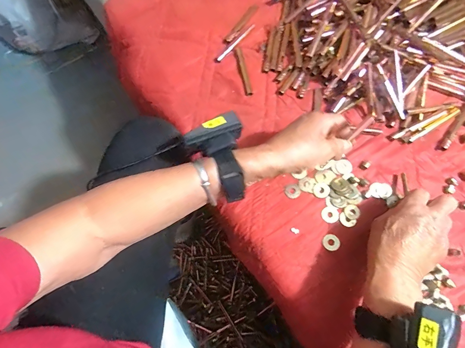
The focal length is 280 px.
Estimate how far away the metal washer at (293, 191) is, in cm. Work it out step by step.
Edge pixels: (284, 191), (301, 191)
Physical size ~ 2.4 cm
Size in the image = 301 - 284 = 17 px
Depth = focal length * physical size / size in the image = 280 * 2.4 / 17 = 39.5 cm
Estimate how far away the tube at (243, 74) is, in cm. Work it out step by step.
Edge pixels: (237, 48), (249, 95)
Physical size ~ 7.9 cm
Size in the image = sqrt((249 - 237)**2 + (95 - 48)**2) = 49 px
Depth = focal length * physical size / size in the image = 280 * 7.9 / 49 = 45.1 cm
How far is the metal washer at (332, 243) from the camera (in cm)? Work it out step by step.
Edge pixels: (322, 242), (340, 242)
Physical size ~ 2.5 cm
Size in the image = 340 - 322 = 18 px
Depth = focal length * physical size / size in the image = 280 * 2.5 / 18 = 38.9 cm
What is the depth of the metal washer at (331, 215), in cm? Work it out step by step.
Edge pixels: (321, 214), (339, 214)
Physical size ~ 2.5 cm
Size in the image = 339 - 321 = 18 px
Depth = focal length * physical size / size in the image = 280 * 2.5 / 18 = 38.9 cm
